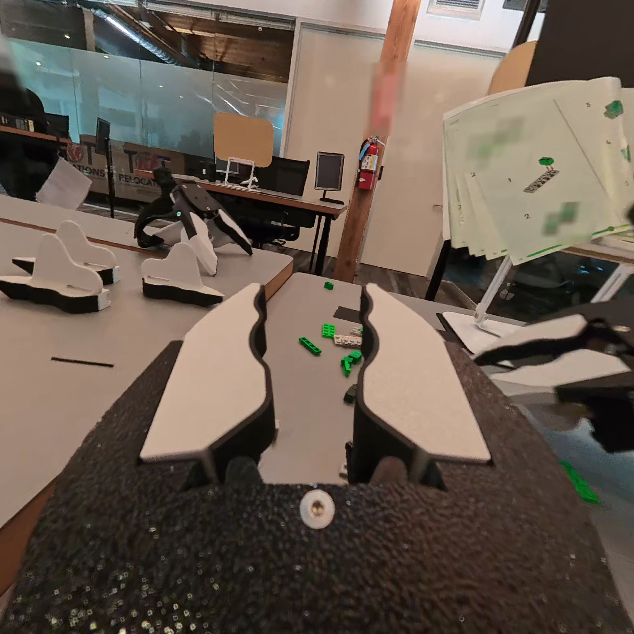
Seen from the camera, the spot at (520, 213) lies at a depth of 33 centimetres.
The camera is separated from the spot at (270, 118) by 340 centimetres.
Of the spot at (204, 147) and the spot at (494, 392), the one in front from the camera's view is the spot at (494, 392).
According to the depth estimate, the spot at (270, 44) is 315 centimetres from the camera.
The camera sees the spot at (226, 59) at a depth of 326 centimetres.
